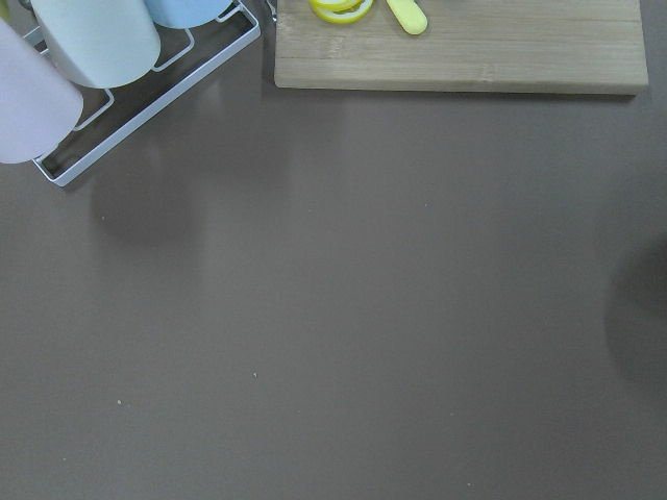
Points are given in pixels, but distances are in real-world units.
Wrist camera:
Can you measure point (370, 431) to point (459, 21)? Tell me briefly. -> About 35.9 cm, straight-line.
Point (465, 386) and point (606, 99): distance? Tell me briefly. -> 28.6 cm
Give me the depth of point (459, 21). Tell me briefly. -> Roughly 43.0 cm.
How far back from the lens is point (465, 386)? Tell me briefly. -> 38.9 cm from the camera.
